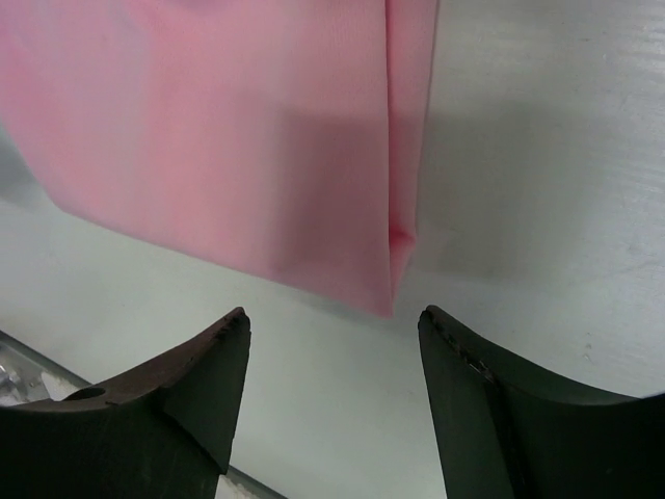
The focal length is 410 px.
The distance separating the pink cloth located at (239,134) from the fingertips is eight centimetres.
